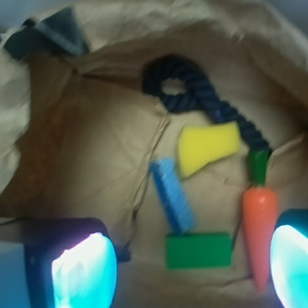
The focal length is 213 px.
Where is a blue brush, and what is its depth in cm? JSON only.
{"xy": [173, 196], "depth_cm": 17.9}
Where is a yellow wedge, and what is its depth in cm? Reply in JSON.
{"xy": [208, 146], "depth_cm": 17.8}
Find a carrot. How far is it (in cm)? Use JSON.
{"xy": [259, 231], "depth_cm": 17.8}
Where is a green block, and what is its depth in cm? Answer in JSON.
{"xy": [198, 251], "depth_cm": 19.2}
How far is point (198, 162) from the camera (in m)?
0.179
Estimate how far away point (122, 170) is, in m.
0.201
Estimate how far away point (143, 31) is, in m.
0.106
